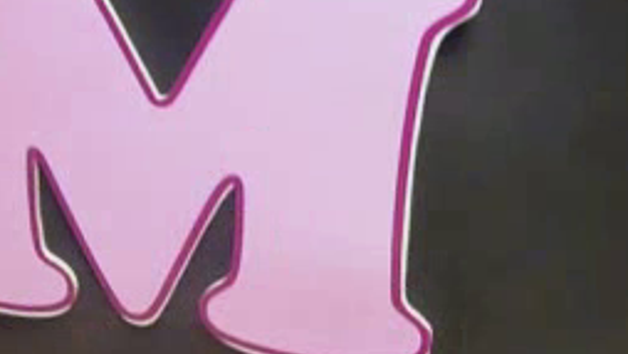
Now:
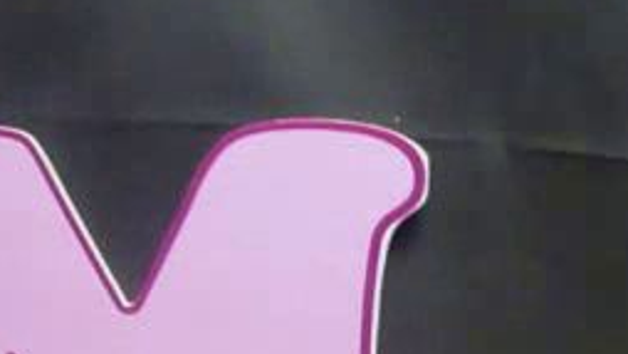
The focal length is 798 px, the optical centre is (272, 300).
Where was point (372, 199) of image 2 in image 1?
[423, 3]
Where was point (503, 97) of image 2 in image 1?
out of view
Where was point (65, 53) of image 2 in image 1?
out of view
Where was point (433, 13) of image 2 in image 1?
out of view
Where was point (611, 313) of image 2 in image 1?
out of view
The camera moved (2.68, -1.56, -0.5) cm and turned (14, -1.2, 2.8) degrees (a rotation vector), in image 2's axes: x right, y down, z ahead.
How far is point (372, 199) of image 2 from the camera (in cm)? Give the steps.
Same point in image 1: (423, 3)
Lens distortion: too large to triangulate
Estimated depth: about 41.2 cm
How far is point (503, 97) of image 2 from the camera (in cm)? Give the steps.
Same point in image 1: out of view, so can't triangulate
Estimated depth: about 38.7 cm
